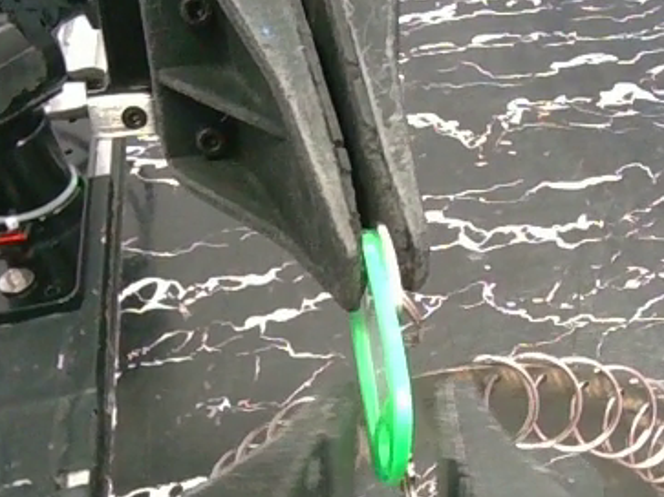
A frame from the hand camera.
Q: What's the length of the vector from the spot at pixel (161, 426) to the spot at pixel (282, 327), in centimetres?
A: 8.1 cm
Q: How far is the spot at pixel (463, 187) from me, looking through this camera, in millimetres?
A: 505 mm
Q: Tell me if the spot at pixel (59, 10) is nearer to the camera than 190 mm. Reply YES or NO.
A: NO
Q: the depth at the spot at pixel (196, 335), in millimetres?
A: 439 mm
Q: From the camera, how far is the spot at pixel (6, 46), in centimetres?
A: 43.9 cm
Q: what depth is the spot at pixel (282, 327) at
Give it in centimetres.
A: 43.5 cm
